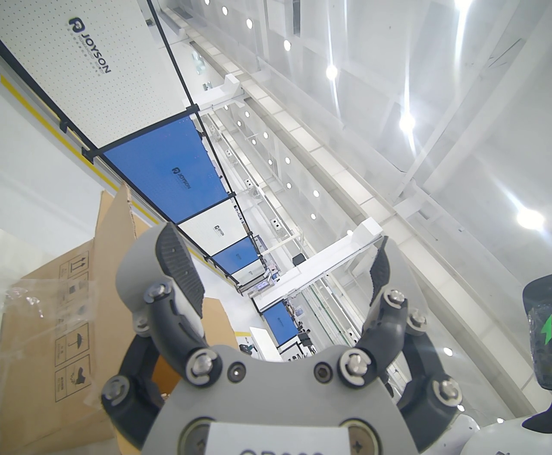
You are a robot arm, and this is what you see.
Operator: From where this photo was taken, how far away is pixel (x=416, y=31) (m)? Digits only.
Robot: 5.31
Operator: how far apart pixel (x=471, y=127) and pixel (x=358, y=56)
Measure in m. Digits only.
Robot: 4.45
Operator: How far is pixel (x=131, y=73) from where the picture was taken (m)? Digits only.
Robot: 1.61
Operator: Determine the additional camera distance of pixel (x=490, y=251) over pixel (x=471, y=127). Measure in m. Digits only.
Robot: 1.18
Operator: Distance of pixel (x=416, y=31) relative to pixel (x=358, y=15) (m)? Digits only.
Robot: 2.13
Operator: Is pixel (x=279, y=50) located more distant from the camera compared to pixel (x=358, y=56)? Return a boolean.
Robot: True
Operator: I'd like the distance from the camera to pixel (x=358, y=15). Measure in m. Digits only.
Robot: 6.24
